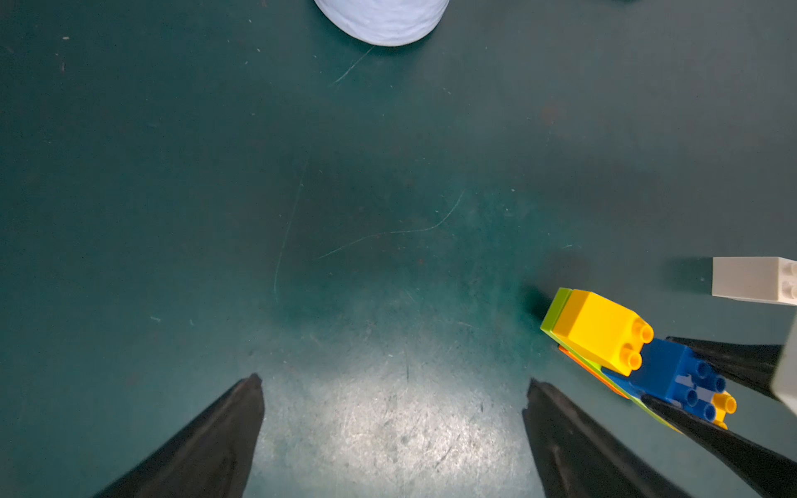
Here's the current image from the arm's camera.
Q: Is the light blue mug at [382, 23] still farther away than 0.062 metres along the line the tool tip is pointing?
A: Yes
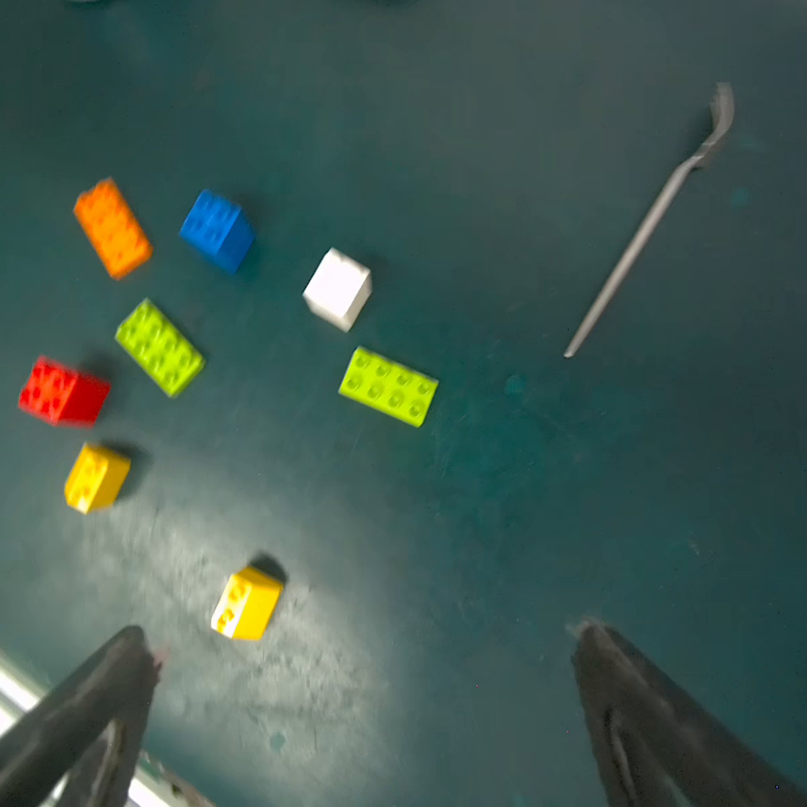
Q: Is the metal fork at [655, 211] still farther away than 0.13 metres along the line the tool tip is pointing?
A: Yes
